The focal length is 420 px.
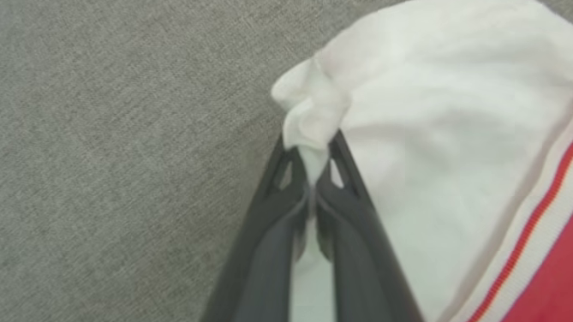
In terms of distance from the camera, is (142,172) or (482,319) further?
(142,172)

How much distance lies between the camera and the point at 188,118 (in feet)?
0.52

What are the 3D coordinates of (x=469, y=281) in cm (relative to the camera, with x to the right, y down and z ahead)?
(5.9, 3.8, 13.8)

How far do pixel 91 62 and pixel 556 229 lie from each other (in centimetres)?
17.9

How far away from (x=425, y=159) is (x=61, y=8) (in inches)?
6.36

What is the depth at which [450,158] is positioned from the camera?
13.7cm

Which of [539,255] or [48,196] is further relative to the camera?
[48,196]

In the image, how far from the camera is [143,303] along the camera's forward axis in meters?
0.16

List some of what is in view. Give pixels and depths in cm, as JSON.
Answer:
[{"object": "white sleeve", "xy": [457, 69], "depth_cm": 13.1}]

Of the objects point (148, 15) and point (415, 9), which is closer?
point (415, 9)

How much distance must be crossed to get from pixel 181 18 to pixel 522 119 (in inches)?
5.13

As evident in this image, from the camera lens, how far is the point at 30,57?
0.17m

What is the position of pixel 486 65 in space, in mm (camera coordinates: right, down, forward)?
(65, -31, 131)

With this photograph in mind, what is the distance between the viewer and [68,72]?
167 mm

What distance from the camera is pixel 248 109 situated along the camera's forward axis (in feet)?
0.51

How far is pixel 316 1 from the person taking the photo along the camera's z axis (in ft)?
0.50

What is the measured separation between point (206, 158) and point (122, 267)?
0.163 feet

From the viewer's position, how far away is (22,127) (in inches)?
6.62
